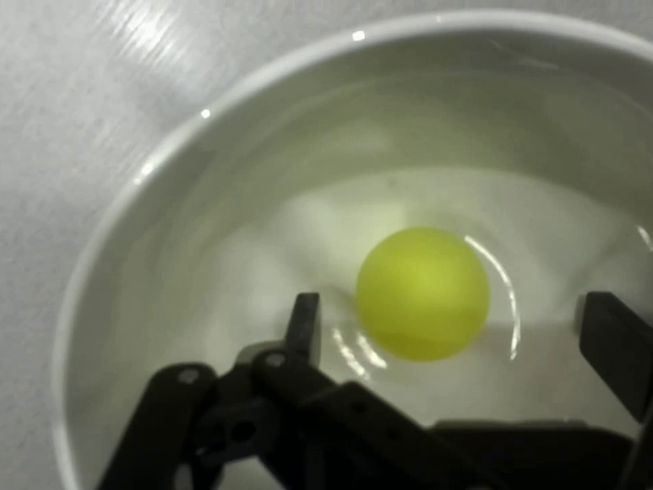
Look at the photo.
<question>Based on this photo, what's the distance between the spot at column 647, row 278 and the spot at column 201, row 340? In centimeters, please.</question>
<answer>13.4 centimeters</answer>
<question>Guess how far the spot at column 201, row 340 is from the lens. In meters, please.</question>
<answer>0.155 meters</answer>
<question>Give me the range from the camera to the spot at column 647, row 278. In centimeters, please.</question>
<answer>14.0 centimeters</answer>
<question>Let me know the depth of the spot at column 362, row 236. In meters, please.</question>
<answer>0.162 meters</answer>
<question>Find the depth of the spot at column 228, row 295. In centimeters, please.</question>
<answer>15.9 centimeters</answer>
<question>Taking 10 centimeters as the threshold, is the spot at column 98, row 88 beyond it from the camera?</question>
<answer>yes</answer>
